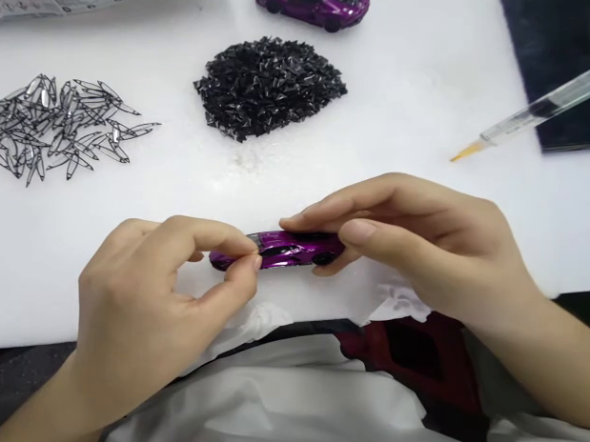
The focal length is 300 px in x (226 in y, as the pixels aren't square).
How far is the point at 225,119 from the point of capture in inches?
7.82

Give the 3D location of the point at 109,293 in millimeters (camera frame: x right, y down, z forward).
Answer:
(-66, 35, 93)

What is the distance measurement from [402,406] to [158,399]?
0.22 meters

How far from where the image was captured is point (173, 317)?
0.11 m

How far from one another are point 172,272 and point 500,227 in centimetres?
12.9

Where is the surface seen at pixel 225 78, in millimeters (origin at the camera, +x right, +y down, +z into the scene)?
(-46, -119, 196)

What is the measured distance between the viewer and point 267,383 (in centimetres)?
26.2

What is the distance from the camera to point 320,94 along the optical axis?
0.21 m

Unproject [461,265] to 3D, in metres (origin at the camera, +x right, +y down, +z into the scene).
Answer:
(0.059, 0.023, 0.132)

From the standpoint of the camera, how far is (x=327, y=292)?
19.7cm

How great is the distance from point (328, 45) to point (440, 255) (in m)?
0.20

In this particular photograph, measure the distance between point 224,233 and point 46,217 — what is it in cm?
13.3

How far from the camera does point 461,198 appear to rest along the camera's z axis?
143mm

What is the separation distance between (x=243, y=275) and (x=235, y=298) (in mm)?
15

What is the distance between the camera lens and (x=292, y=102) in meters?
0.21

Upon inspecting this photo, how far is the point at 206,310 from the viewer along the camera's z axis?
0.401 ft

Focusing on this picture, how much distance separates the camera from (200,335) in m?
0.12
